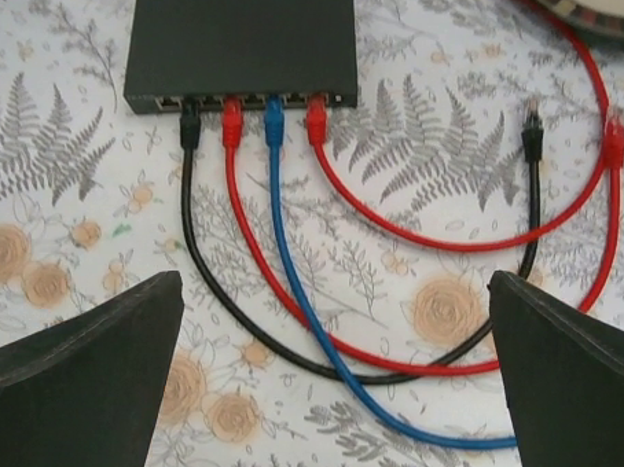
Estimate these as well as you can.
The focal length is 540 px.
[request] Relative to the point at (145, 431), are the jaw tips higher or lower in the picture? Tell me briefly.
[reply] The jaw tips are higher in the picture.
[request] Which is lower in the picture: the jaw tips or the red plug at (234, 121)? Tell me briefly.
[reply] The jaw tips are lower in the picture.
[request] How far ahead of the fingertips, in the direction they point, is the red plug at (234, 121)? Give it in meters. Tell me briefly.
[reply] 0.200 meters in the pointing direction.
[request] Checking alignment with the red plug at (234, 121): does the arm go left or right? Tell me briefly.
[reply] Confirmed: left.
